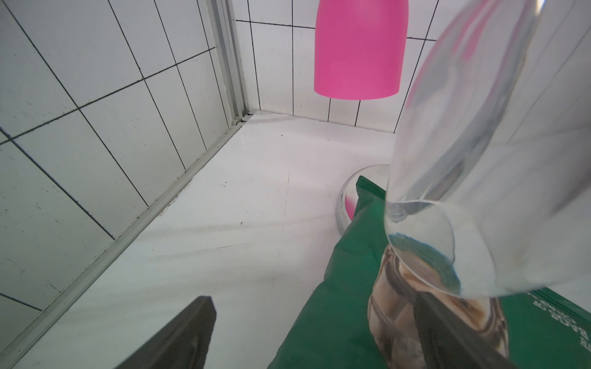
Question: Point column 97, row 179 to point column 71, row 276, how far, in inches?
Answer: 4.1 inches

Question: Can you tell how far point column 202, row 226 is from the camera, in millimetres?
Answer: 231 millimetres

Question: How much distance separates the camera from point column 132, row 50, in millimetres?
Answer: 265 millimetres

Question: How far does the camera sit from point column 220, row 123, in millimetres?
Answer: 426 millimetres

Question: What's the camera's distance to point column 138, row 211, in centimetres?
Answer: 28.9 centimetres

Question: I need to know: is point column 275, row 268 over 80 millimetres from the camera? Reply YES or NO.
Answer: YES

